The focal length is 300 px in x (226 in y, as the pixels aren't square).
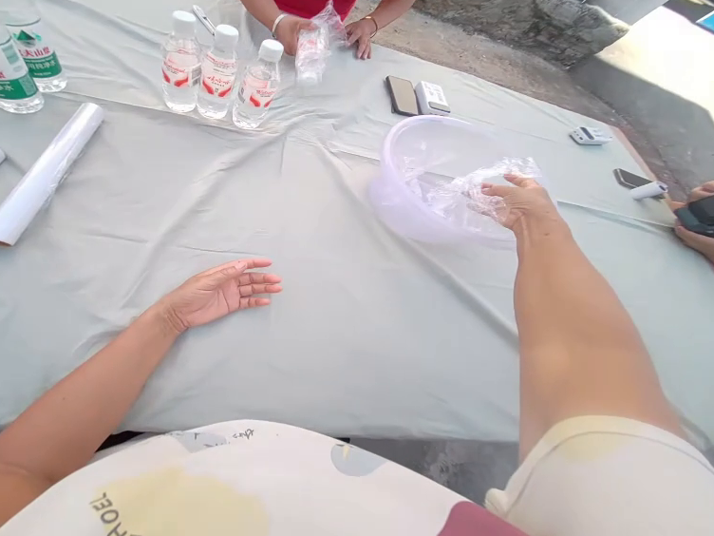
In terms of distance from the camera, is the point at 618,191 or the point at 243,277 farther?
the point at 618,191

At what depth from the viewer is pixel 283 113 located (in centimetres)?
56.0

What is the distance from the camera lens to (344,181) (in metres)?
0.58

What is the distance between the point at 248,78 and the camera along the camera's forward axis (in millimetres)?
400

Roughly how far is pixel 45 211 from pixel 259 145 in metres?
0.36

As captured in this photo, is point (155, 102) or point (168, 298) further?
point (155, 102)

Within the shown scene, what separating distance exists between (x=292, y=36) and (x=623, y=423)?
34.08 inches

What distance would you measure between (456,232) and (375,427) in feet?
1.43

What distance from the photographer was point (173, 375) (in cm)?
32.7

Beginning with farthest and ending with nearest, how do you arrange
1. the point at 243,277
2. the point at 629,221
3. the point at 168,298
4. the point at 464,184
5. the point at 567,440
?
the point at 629,221, the point at 464,184, the point at 243,277, the point at 168,298, the point at 567,440

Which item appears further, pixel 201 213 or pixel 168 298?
pixel 201 213

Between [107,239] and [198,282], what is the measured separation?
15.5cm

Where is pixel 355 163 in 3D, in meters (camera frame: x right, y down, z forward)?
(-0.003, -0.278, 0.614)

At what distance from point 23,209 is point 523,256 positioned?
0.63 meters

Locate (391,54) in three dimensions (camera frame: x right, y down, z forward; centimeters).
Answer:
(10.3, -82.5, 86.6)

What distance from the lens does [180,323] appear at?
1.074 ft

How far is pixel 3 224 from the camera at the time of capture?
0.821ft

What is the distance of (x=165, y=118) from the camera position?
423 millimetres

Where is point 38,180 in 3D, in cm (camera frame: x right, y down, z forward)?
(-39.8, -14.2, 27.7)

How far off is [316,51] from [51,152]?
1.854 ft

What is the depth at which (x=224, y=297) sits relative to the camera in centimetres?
37.1

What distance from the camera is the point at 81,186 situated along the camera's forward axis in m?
0.32

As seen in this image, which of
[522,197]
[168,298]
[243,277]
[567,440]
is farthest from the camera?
[522,197]
